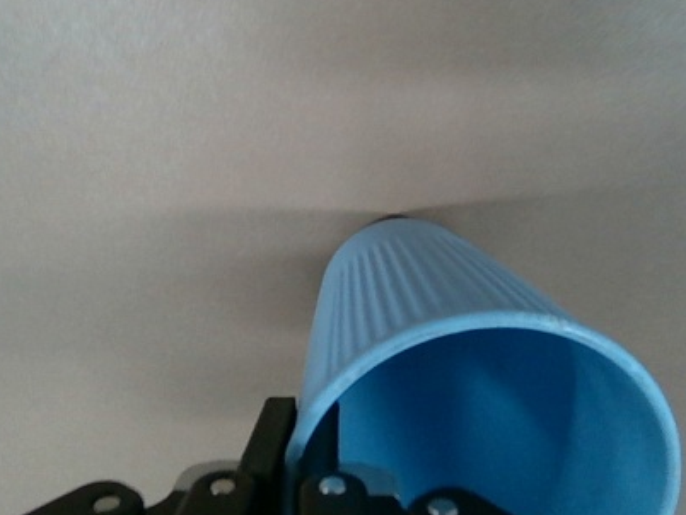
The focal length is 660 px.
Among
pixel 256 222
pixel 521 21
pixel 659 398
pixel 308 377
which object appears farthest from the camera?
pixel 256 222

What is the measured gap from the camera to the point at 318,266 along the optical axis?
234 millimetres

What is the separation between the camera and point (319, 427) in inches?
5.56

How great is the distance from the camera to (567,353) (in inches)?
7.00

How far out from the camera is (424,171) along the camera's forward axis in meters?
0.224

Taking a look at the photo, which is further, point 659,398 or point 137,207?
point 137,207

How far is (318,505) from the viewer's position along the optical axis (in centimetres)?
11.6

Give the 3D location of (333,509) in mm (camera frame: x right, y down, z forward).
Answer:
(-2, 42, 115)

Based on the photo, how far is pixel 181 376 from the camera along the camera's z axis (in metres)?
0.248

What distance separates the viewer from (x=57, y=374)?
0.811ft

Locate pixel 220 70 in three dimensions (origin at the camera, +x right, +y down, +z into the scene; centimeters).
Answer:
(-4.0, -6.1, 21.2)

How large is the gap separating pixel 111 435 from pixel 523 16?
8.34 inches

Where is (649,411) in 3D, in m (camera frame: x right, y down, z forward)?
(0.062, 0.031, 0.136)

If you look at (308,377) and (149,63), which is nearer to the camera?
(308,377)

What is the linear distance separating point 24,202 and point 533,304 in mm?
175

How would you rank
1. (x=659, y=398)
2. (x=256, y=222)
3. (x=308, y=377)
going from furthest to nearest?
(x=256, y=222)
(x=308, y=377)
(x=659, y=398)

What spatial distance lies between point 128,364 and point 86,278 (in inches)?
1.41

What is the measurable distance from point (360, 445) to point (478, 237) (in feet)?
0.268

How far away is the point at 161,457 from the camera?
0.851ft

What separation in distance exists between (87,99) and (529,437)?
0.172 metres

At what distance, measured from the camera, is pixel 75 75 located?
0.211 m

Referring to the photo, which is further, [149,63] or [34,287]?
[34,287]
